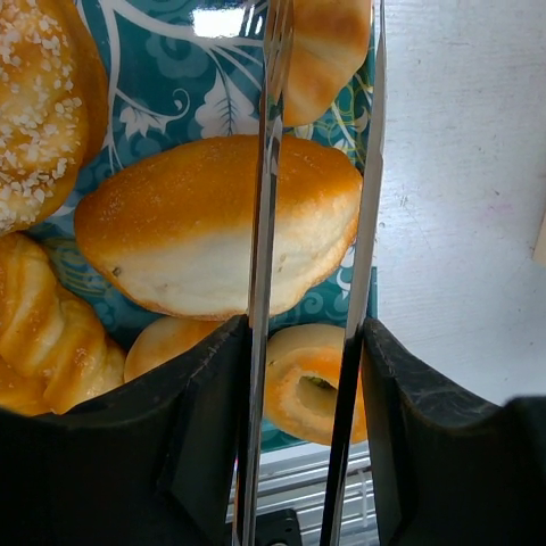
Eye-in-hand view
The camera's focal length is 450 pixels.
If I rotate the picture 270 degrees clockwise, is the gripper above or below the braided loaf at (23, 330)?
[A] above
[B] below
[A] above
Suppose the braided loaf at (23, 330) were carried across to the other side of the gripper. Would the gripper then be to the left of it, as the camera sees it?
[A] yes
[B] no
[A] yes
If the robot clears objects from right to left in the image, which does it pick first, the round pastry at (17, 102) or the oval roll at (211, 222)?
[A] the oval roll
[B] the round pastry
[A] the oval roll
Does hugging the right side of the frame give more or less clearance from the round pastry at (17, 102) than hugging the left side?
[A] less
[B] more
[B] more
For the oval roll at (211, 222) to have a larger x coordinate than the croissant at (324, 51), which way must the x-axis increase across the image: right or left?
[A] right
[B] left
[B] left
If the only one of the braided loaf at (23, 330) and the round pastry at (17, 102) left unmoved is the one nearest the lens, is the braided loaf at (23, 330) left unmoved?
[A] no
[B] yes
[A] no
